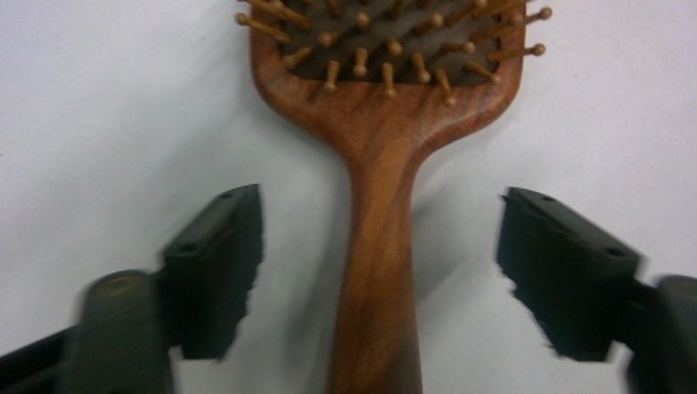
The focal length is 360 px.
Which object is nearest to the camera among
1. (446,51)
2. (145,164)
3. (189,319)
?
(189,319)

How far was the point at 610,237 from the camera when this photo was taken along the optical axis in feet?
0.222

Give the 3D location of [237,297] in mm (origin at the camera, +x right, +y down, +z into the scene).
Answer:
(-24, 22, 77)

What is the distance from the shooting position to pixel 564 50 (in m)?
0.124

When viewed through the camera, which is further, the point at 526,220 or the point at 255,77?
the point at 255,77

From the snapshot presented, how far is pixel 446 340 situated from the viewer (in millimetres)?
120

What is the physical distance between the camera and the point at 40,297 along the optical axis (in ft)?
0.379

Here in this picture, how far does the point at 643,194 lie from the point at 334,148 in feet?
0.359

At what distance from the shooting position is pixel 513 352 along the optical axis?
121mm

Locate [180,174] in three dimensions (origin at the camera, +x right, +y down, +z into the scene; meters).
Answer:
(-0.056, -0.008, 0.118)

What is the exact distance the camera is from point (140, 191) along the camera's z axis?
11.8 cm

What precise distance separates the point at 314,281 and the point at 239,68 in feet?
0.250

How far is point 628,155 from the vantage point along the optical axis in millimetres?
124

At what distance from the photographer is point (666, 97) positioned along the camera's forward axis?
4.91 inches

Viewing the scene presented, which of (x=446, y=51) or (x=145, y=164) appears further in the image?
(x=145, y=164)

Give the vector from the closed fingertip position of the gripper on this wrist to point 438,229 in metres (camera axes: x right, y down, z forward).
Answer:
(0.021, 0.003, 0.007)

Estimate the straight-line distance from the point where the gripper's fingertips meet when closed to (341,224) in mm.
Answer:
14

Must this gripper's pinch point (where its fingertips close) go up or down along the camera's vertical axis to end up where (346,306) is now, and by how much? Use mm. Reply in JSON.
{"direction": "down", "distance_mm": 24}

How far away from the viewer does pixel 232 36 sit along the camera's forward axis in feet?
0.395

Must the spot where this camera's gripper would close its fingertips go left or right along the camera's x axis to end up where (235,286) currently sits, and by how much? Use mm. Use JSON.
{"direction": "left", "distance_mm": 34}

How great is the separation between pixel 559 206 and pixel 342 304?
63 mm

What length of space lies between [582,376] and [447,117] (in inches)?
3.87

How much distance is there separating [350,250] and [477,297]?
4.9 centimetres

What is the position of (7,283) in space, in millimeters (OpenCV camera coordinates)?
(-111, 28, 115)

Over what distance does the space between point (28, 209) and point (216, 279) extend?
3.72 inches

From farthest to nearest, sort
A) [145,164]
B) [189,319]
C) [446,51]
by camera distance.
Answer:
[145,164] → [446,51] → [189,319]

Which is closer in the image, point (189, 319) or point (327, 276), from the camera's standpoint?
point (189, 319)
